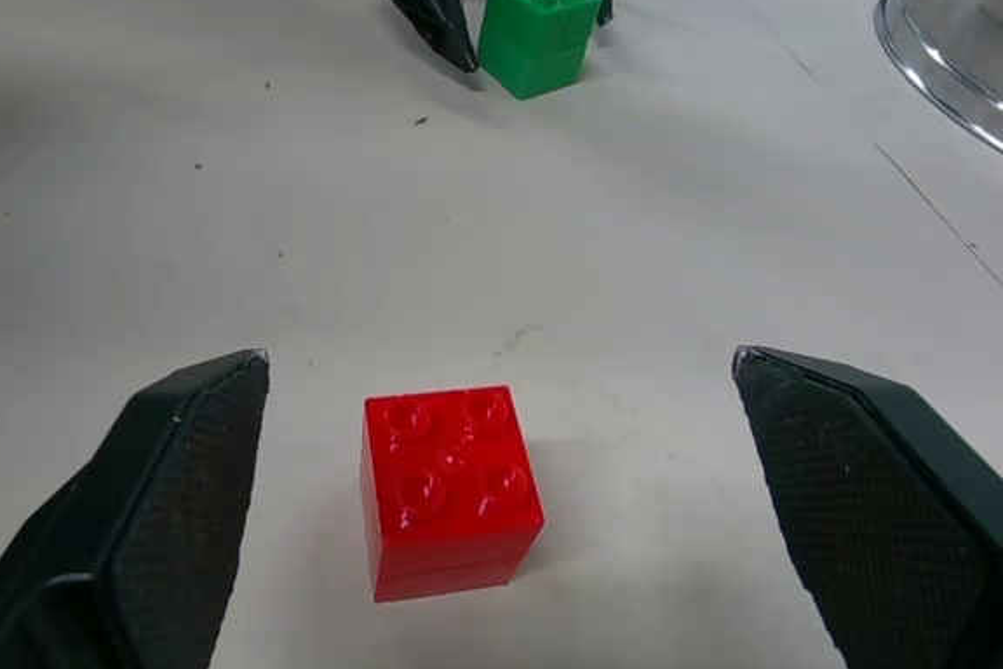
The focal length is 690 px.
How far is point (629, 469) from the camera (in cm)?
17.6
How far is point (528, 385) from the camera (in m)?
0.191
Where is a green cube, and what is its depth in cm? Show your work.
Location: (537, 32)
Opposite edges: (485, 14), (589, 42)
Span in the image = sqrt((589 - 485)**2 + (42 - 14)**2) = 108 px
Actual span ~ 4.3 cm
Distance = focal length * actual span / span in the image = 690 * 4.3 / 108 = 27.5 cm
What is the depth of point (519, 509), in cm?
12.7
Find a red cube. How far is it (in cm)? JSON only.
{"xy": [451, 488], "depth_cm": 12.7}
